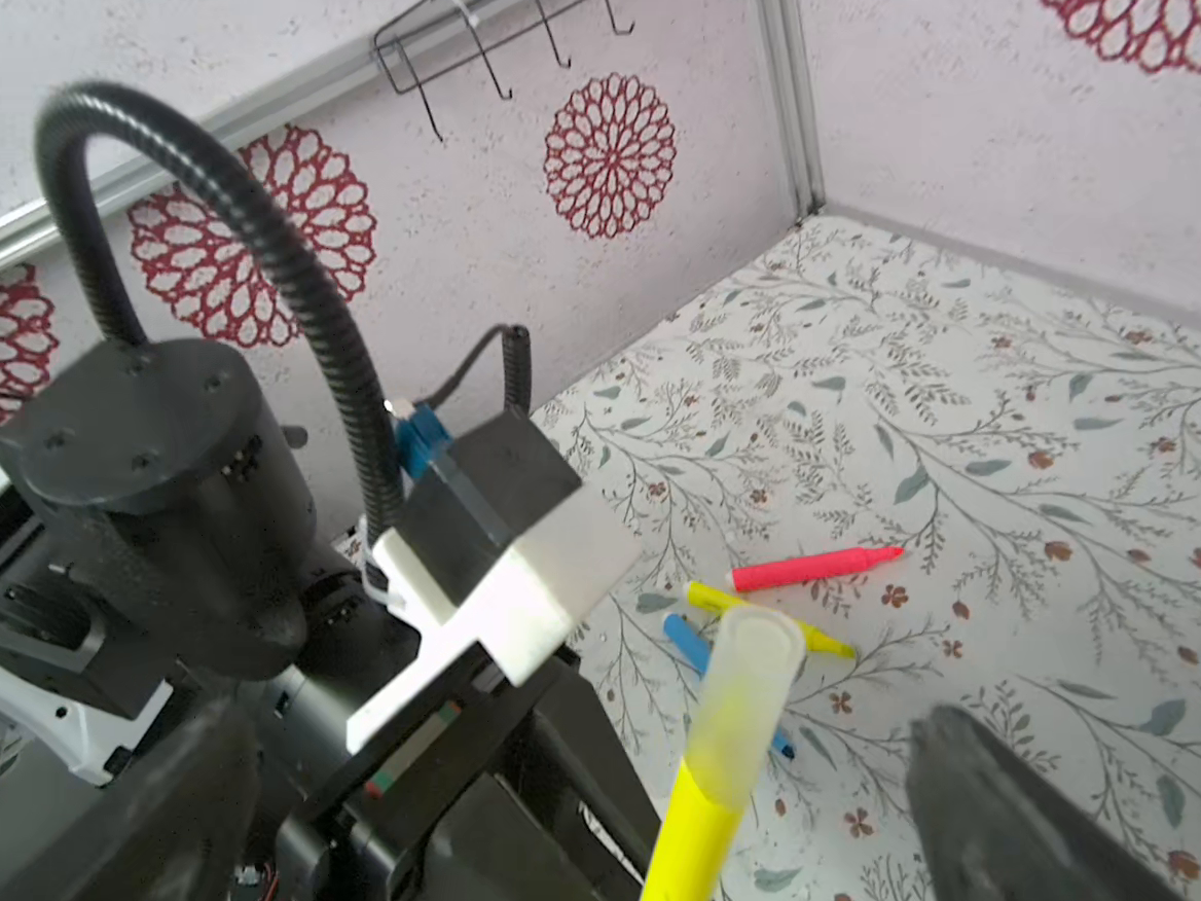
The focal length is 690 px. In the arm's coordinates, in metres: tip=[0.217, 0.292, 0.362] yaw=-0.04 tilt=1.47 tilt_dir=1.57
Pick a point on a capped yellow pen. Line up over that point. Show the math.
Capped yellow pen: pixel (701, 822)
Going straight down, the gripper lands: below the picture
Error right in the picture ≈ 0.003 m
Error up in the picture ≈ 0.016 m
Picture right, in the arm's axes = (cos(yaw), sin(yaw)) = (cos(-0.04), sin(-0.04)) = (0.999, -0.040)
Picture up, in the arm's axes = (-sin(yaw), cos(yaw)) = (0.040, 0.999)
Move = error right × picture right + error up × picture up = 0.003 × (0.999, -0.040) + 0.016 × (0.040, 0.999) = (0.004, 0.016) m
New position = tip + move = (0.217, 0.292) + (0.004, 0.016) = (0.221, 0.308) m
Distance to move = √(0.004² + 0.016²) = 0.016 m
Lined up before moving (within 0.02 m)? 0.016 < 0.02, so yes
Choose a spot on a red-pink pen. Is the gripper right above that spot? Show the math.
Red-pink pen: pixel (816, 567)
Going straight down, the gripper lands: below the picture
Error right in the picture ≈ 0.055 m
Error up in the picture ≈ 0.277 m
Picture right, in the arm's axes = (cos(yaw), sin(yaw)) = (cos(-0.04), sin(-0.04)) = (0.999, -0.040)
Picture up, in the arm's axes = (-sin(yaw), cos(yaw)) = (0.040, 0.999)
Move = error right × picture right + error up × picture up = 0.055 × (0.999, -0.040) + 0.277 × (0.040, 0.999) = (0.066, 0.275) m
New position = tip + move = (0.217, 0.292) + (0.066, 0.275) = (0.283, 0.567) m
Distance to move = √(0.066² + 0.275²) = 0.283 m
Lined up (within 0.02 m)? 0.283 ≥ 0.02, so no
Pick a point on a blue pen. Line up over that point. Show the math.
Blue pen: pixel (687, 638)
Going straight down, the gripper lands: below the picture
Error right in the picture ≈ -0.043 m
Error up in the picture ≈ 0.248 m
Picture right, in the arm's axes = (cos(yaw), sin(yaw)) = (cos(-0.04), sin(-0.04)) = (0.999, -0.040)
Picture up, in the arm's axes = (-sin(yaw), cos(yaw)) = (0.040, 0.999)
Move = error right × picture right + error up × picture up = -0.043 × (0.999, -0.040) + 0.248 × (0.040, 0.999) = (-0.033, 0.249) m
New position = tip + move = (0.217, 0.292) + (-0.033, 0.249) = (0.184, 0.541) m
Distance to move = √((-0.033)² + 0.249²) = 0.251 m
Lined up before moving (within 0.02 m)? 0.251 ≥ 0.02, so no
